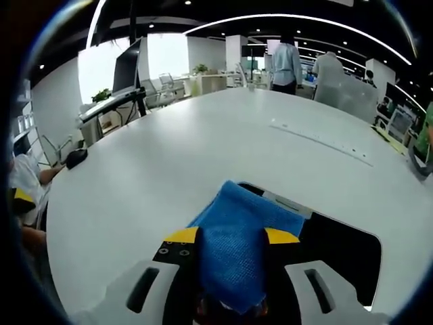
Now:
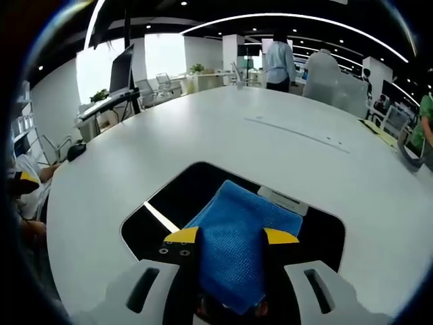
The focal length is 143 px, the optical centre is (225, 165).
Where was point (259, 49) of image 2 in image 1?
[264, 50]
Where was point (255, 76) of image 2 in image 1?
[258, 77]
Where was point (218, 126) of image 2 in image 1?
[241, 134]
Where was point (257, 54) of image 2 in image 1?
[261, 55]
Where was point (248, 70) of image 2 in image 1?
[252, 71]
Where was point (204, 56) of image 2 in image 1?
[207, 56]
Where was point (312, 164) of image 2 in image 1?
[344, 181]
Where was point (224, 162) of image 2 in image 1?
[261, 183]
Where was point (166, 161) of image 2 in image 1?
[189, 180]
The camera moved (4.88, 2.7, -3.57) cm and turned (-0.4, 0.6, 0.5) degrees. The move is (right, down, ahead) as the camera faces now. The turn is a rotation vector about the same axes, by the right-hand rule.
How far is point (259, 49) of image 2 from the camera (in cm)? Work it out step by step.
Match in image 1: (264, 50)
Lens distortion: too large to triangulate
Depth ~ 257.6 cm
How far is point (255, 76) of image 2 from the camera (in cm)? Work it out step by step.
Match in image 1: (258, 77)
Lens distortion: too large to triangulate
Depth ~ 398.1 cm
